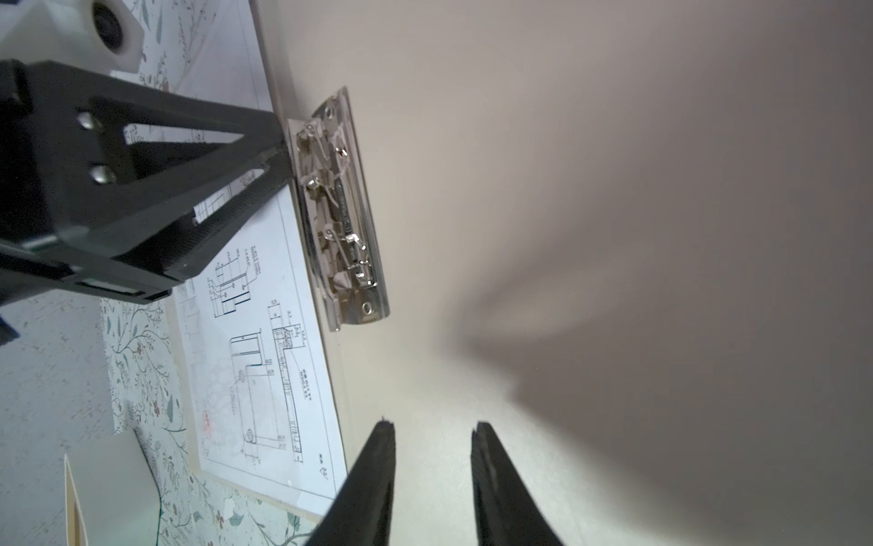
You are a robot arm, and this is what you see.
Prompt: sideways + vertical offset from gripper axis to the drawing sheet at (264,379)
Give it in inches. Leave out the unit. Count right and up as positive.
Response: -4, -3

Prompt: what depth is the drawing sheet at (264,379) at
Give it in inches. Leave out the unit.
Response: 8

